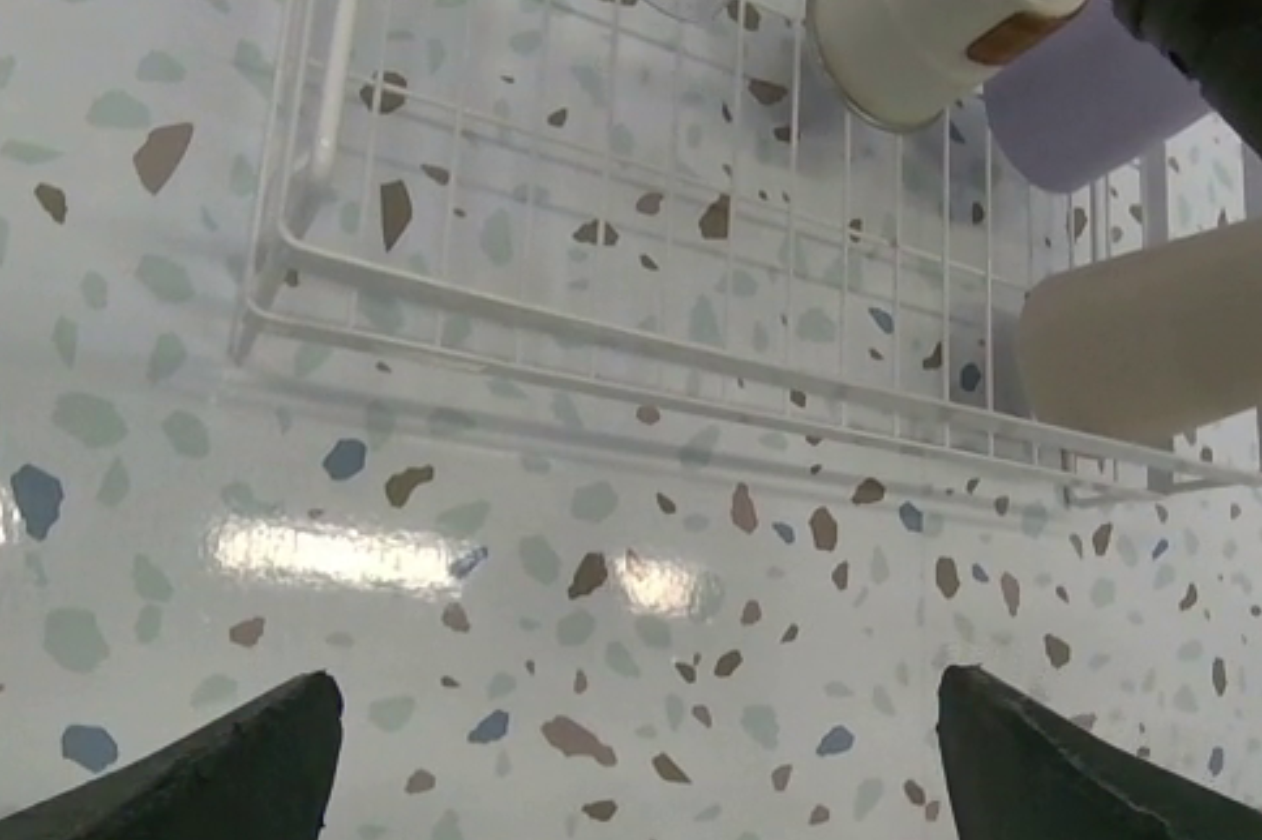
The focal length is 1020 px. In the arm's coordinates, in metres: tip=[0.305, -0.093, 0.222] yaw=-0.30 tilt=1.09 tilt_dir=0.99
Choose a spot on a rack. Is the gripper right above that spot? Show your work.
Rack: pixel (533, 181)
Spot straight below the gripper: (357, 690)
Gap right in the picture ~ 0.053 m
Gap up in the picture ~ 0.192 m
Picture right, in the arm's axes = (cos(yaw), sin(yaw)) = (cos(-0.30), sin(-0.30)) = (0.955, -0.296)
Picture up, in the arm's axes = (-sin(yaw), cos(yaw)) = (0.296, 0.955)
Move = gap right * picture right + gap up * picture up = 0.053 * (0.955, -0.296) + 0.192 * (0.296, 0.955) = (0.107, 0.168) m
Goal = tip + move = (0.305, -0.093) + (0.107, 0.168) = (0.412, 0.075) m
Length of the move = sqrt(0.107**2 + 0.168**2) = 0.199 m
Lined up (within 0.02 m)? 0.199 >= 0.02, so no
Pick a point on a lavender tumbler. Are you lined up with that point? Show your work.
Lavender tumbler: pixel (1088, 97)
Spot straight below the gripper: (357, 690)
Gap right in the picture ~ 0.258 m
Gap up in the picture ~ 0.241 m
Picture right, in the arm's axes = (cos(yaw), sin(yaw)) = (cos(-0.30), sin(-0.30)) = (0.955, -0.296)
Picture up, in the arm's axes = (-sin(yaw), cos(yaw)) = (0.296, 0.955)
Move = gap right * picture right + gap up * picture up = 0.258 * (0.955, -0.296) + 0.241 * (0.296, 0.955) = (0.318, 0.154) m
Goal = tip + move = (0.305, -0.093) + (0.318, 0.154) = (0.623, 0.061) m
Length of the move = sqrt(0.318**2 + 0.154**2) = 0.353 m
Lined up (within 0.02 m)? 0.353 >= 0.02, so no
